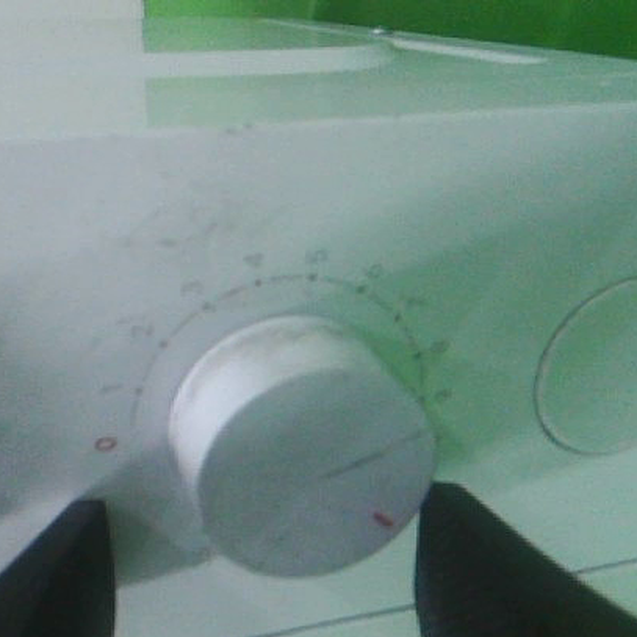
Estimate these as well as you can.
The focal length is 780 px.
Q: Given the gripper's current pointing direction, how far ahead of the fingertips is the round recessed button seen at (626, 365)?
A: 23mm along the approach axis.
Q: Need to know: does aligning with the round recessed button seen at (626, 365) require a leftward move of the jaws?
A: no
